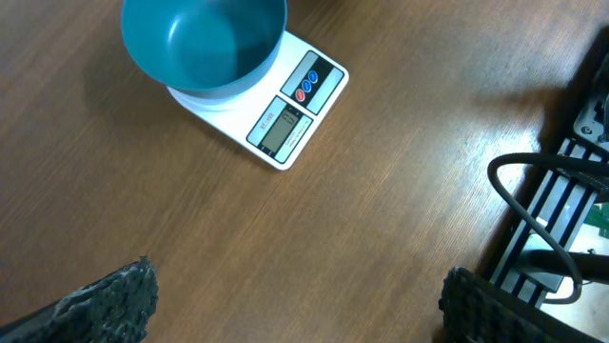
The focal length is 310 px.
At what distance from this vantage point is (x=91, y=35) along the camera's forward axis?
421 millimetres

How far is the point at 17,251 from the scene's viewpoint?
0.371m

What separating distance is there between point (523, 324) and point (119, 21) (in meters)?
0.529

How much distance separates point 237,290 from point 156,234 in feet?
0.390

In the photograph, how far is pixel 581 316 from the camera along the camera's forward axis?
13.92 inches

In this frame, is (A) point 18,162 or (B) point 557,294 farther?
(A) point 18,162

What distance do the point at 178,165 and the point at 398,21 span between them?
35.0cm

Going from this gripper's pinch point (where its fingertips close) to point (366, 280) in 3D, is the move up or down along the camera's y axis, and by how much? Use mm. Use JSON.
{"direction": "down", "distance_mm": 94}

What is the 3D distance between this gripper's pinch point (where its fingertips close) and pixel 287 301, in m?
0.289

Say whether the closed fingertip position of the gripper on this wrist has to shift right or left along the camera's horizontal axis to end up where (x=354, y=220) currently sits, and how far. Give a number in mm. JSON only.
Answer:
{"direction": "right", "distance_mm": 60}

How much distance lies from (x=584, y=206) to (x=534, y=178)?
0.058 metres

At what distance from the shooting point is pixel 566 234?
0.354 metres

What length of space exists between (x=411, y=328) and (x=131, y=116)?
43.2cm

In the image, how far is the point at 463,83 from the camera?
1.328 feet

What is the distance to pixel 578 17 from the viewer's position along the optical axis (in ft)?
1.383

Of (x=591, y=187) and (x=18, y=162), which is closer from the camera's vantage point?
(x=591, y=187)

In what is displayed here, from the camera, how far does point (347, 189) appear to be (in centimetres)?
38.1

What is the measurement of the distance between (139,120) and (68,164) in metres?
0.103

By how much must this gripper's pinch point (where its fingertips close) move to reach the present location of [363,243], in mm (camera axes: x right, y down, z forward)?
(71, 52, 274)

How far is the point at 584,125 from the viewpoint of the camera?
0.366 m

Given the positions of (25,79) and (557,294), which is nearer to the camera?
(557,294)

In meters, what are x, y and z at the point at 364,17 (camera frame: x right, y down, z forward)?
(0.082, -0.212, 0.422)

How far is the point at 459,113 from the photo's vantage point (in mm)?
397

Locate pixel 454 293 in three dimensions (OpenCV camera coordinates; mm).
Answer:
(45, 37, 93)

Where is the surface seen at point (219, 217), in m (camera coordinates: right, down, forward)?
(-0.104, 0.056, 0.376)
